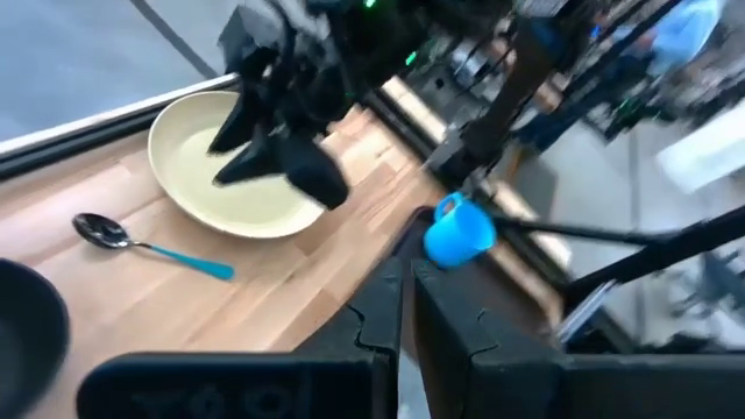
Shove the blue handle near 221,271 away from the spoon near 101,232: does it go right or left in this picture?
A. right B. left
A

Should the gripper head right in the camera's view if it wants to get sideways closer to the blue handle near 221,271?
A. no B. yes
A

